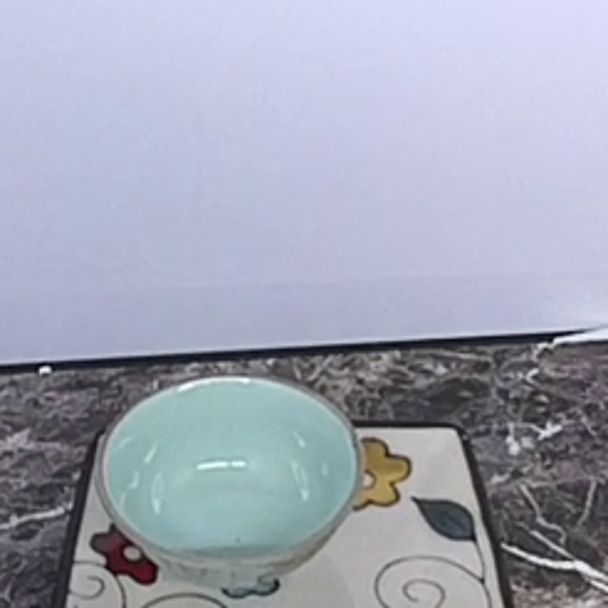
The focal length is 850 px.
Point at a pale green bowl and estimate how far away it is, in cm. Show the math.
Pixel: (231, 475)
Edge pixels: (97, 481), (359, 481)
Size in the image = 359 - 97 = 262 px
Physical size ≈ 11.5 cm
Distance from the camera = focal length * physical size / size in the image = 850 * 11.5 / 262 = 37.3 cm
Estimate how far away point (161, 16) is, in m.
0.450
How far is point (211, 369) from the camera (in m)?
0.551
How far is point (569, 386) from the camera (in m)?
0.526
